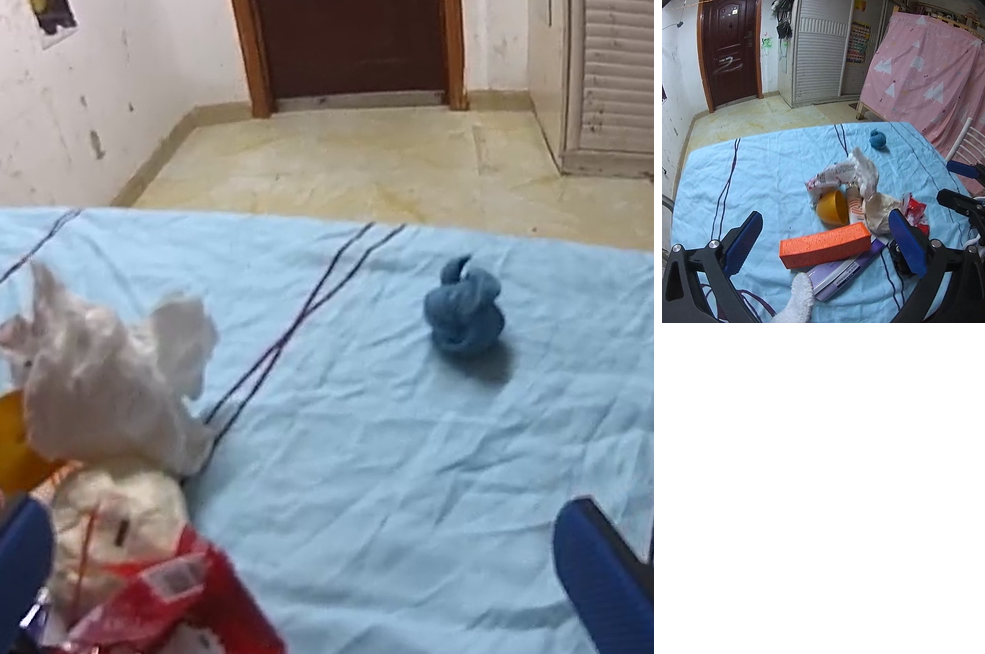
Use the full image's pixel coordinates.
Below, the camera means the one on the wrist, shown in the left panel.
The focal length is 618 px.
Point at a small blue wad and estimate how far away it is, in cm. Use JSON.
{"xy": [464, 312], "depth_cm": 23.5}
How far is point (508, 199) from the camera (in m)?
1.779
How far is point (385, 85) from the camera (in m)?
2.408
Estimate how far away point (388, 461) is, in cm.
21.6
